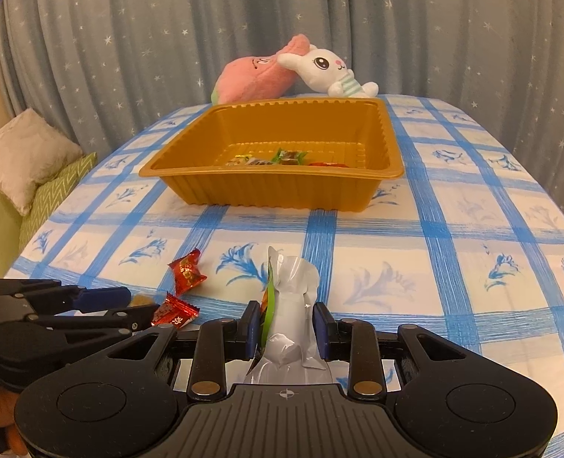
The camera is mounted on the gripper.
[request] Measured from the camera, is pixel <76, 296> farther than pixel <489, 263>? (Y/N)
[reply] N.
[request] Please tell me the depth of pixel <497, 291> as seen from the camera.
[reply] 17.5 cm.
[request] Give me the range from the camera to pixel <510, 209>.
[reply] 24.9 cm.
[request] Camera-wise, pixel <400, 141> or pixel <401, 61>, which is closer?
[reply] Pixel <400, 141>.
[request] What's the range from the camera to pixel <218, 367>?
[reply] 6.4 cm.
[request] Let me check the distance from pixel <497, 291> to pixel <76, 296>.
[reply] 33.5 cm.
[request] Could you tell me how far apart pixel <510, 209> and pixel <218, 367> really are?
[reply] 35.0 cm.
